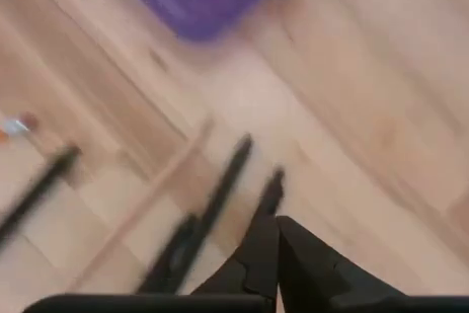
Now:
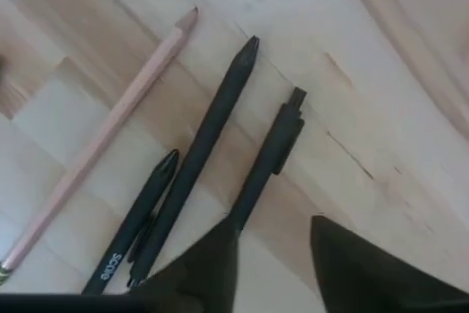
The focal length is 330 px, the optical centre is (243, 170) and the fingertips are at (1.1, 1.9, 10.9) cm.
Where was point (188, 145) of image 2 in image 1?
[202, 209]
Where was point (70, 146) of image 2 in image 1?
[115, 210]
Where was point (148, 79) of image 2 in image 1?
[176, 164]
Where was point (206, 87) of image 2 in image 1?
[216, 169]
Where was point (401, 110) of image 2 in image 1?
[351, 183]
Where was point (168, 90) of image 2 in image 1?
[190, 171]
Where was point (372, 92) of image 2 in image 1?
[329, 171]
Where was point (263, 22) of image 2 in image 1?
[254, 125]
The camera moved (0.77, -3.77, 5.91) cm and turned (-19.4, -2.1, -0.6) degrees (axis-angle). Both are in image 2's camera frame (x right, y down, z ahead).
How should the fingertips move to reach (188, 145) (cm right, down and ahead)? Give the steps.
Match in image 1: (202, 209)
Lens distortion: small
Corrected for the turn = (202, 209) rotated by (19.4, 2.1, 0.6) degrees = (214, 96)
Parallax in y = 96 - 145 = -49 px
Pixels from centre = 96 - 170 = -74 px
Depth = (focal length * move down - pixels from centre * move ahead) / parallax = (330 * (-3.77) - (-74) * 5.91) / (-49) = (-1244.1 - (-437.34)) / (-49) = -806.76 / (-49) = 16.5 cm
Right of the camera = (x - centre x) * depth / focal length = (188 - 243) * 16.5 / 330 = -2.8 cm
Down from the camera = (y - centre y) * depth / focal length = (145 - 170) * 16.5 / 330 = -1.2 cm
From the fingertips = (right, down, depth) - fingertips = (-2.8, -1.2, 16.5) - (1.1, 1.9, 10.9) = (-3.9, -3.1, 5.6) cm
Between the fingers? no
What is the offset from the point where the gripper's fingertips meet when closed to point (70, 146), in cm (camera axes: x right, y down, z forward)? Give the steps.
Match in image 1: (115, 210)
Lens distortion: small
Corrected for the turn = (115, 210) rotated by (19.4, 2.1, 0.6) degrees = (127, 96)
Parallax in x = 127 - 70 = 57 px
Pixels from centre = 127 - 243 = -116 px
Depth = (focal length * move right - pixels from centre * move ahead) / parallax = (330 * 0.77 - (-116) * 5.91) / 57 = (254.1 - (-685.56)) / 57 = 939.66 / 57 = 16.5 cm
Right of the camera = (x - centre x) * depth / focal length = (70 - 243) * 16.5 / 330 = -8.7 cm
Down from the camera = (y - centre y) * depth / focal length = (146 - 170) * 16.5 / 330 = -1.2 cm
From the fingertips = (right, down, depth) - fingertips = (-8.7, -1.2, 16.5) - (1.1, 1.9, 10.9) = (-9.8, -3.1, 5.6) cm
Between the fingers? no
